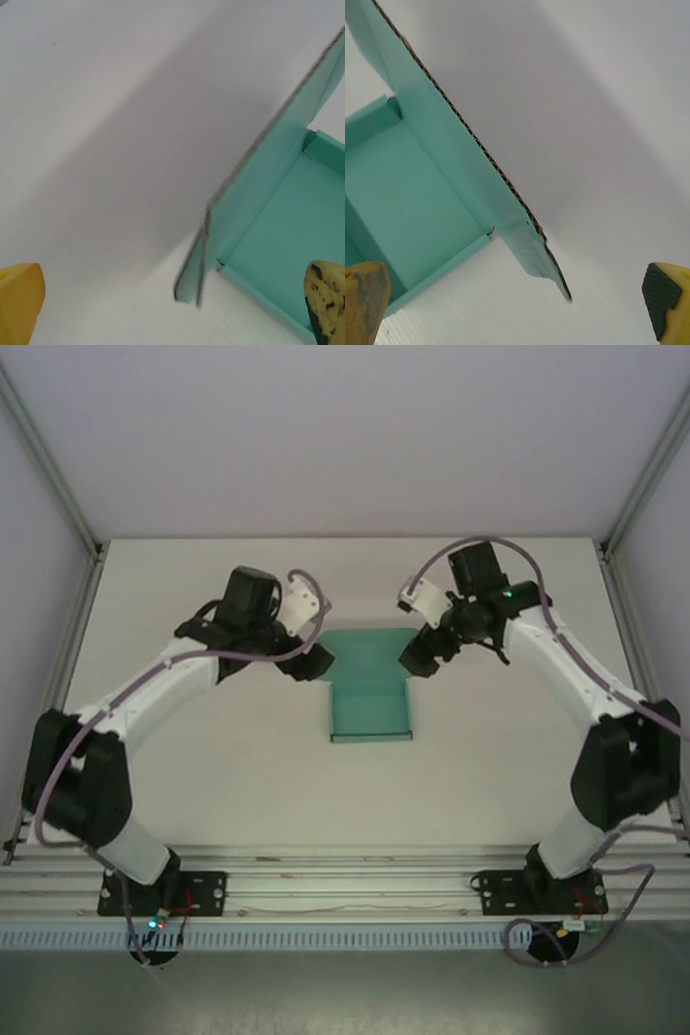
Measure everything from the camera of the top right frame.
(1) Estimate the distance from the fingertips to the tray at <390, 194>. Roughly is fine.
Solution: 20 centimetres
